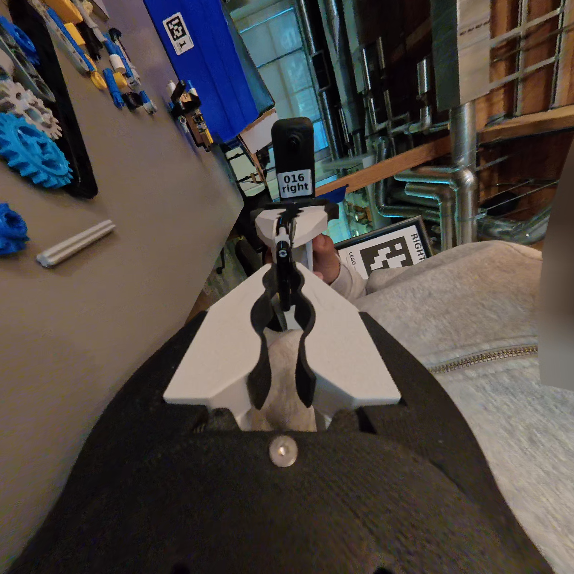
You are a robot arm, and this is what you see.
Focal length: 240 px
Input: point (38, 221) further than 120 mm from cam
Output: no
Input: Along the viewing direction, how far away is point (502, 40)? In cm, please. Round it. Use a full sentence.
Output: Point (502, 40) has a depth from the camera of 202 cm.
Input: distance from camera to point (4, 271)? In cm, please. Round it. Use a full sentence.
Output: From the lens, point (4, 271) is about 6 cm away.
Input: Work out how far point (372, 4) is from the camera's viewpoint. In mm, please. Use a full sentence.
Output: Point (372, 4) lies at roughly 3486 mm from the camera.
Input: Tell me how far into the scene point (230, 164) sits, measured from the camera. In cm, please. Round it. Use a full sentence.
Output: Point (230, 164) appears at a camera distance of 402 cm.
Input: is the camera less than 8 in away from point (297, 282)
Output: yes
